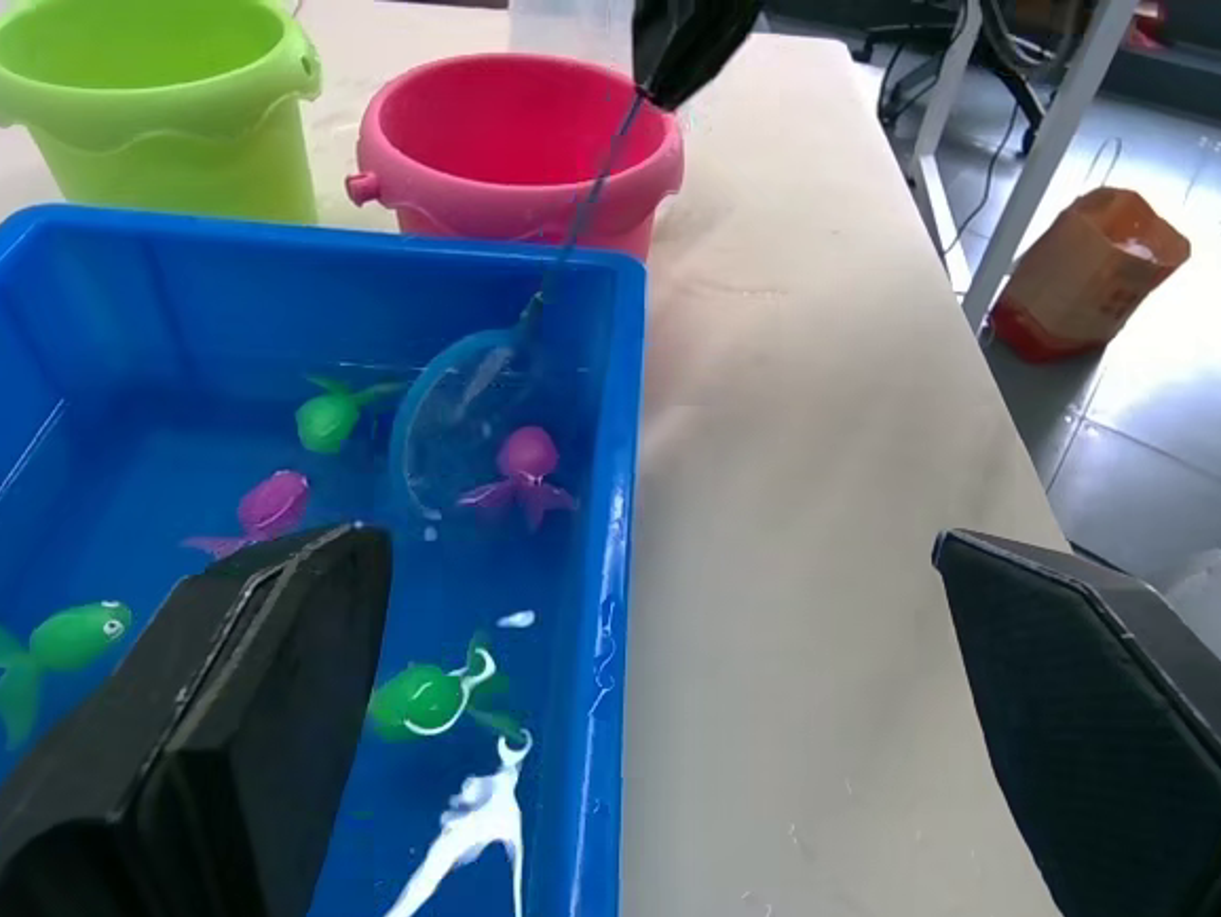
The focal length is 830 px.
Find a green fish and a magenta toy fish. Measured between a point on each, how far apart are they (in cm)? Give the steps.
Green fish: at (74, 634), depth: about 19.6 cm
Magenta toy fish: at (271, 508), depth: about 23.5 cm
Difference across the image: about 4.3 cm
Depth difference = 23.5 - 19.6 = 3.9 cm
Straight-line distance = sqrt(difference across the image^2 + depth difference^2) = sqrt(4.3^2 + 3.9^2) = 5.8 cm
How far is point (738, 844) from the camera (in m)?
0.195
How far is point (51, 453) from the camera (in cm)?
23.9
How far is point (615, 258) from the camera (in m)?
0.244
